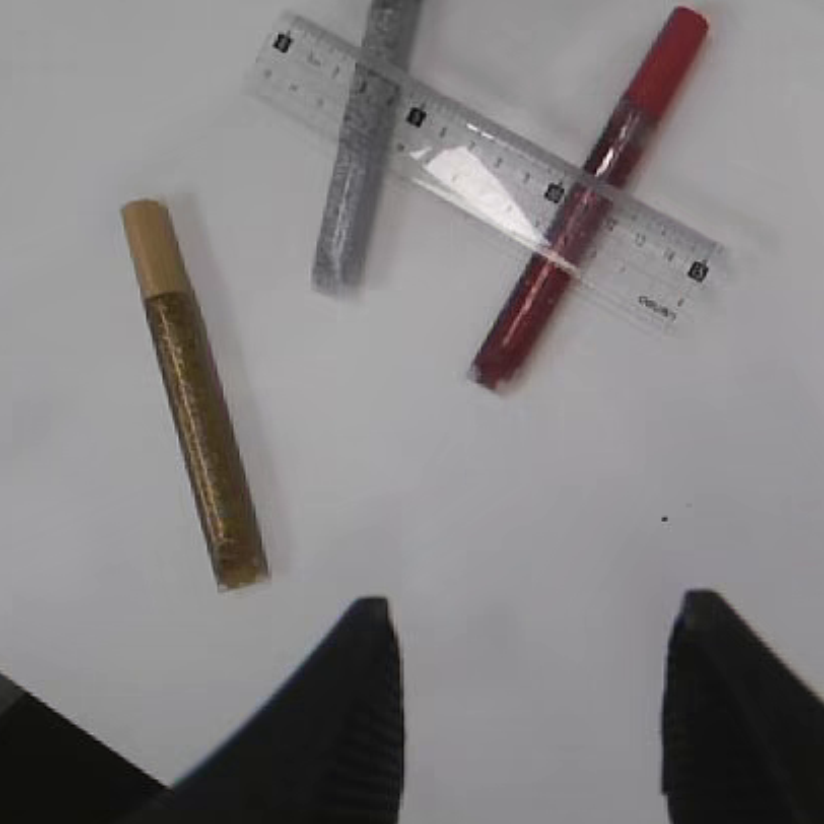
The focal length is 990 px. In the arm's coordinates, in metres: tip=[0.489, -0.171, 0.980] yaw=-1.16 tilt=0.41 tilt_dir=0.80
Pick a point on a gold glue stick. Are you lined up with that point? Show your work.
Gold glue stick: pixel (195, 396)
Where the gripper would land: (615, 464)
Error right in the picture ~ -0.134 m
Error up in the picture ~ 0.021 m
Picture right, in the arm's axes = (cos(yaw), sin(yaw)) = (cos(-1.16), sin(-1.16)) = (0.399, -0.917)
Picture up, in the arm's axes = (-sin(yaw), cos(yaw)) = (0.917, 0.399)
Move = error right * picture right + error up * picture up = -0.134 * (0.399, -0.917) + 0.021 * (0.917, 0.399) = (-0.034, 0.131) m
Target = tip + move = (0.489, -0.171) + (-0.034, 0.131) = (0.455, -0.040) m
Distance to move = sqrt((-0.034)**2 + 0.131**2) = 0.135 m
Lined up (within 0.02 m)? 0.135 >= 0.02, so no
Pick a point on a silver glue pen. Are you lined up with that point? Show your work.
Silver glue pen: pixel (394, 11)
Where the gripper would land: (615, 464)
Error right in the picture ~ -0.069 m
Error up in the picture ~ 0.142 m
Picture right, in the arm's axes = (cos(yaw), sin(yaw)) = (cos(-1.16), sin(-1.16)) = (0.399, -0.917)
Picture up, in the arm's axes = (-sin(yaw), cos(yaw)) = (0.917, 0.399)
Move = error right * picture right + error up * picture up = -0.069 * (0.399, -0.917) + 0.142 * (0.917, 0.399) = (0.103, 0.120) m
Target = tip + move = (0.489, -0.171) + (0.103, 0.120) = (0.592, -0.051) m
Distance to move = sqrt(0.103**2 + 0.120**2) = 0.158 m
Lined up (within 0.02 m)? 0.158 >= 0.02, so no
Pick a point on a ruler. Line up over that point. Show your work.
Ruler: pixel (646, 268)
Where the gripper would land: (615, 464)
Error right in the picture ~ 0.010 m
Error up in the picture ~ 0.060 m
Picture right, in the arm's axes = (cos(yaw), sin(yaw)) = (cos(-1.16), sin(-1.16)) = (0.399, -0.917)
Picture up, in the arm's axes = (-sin(yaw), cos(yaw)) = (0.917, 0.399)
Move = error right * picture right + error up * picture up = 0.010 * (0.399, -0.917) + 0.060 * (0.917, 0.399) = (0.059, 0.015) m
Target = tip + move = (0.489, -0.171) + (0.059, 0.015) = (0.548, -0.156) m
Distance to move = sqrt(0.059**2 + 0.015**2) = 0.061 m
Lined up before the move (within 0.02 m)? 0.061 >= 0.02, so no
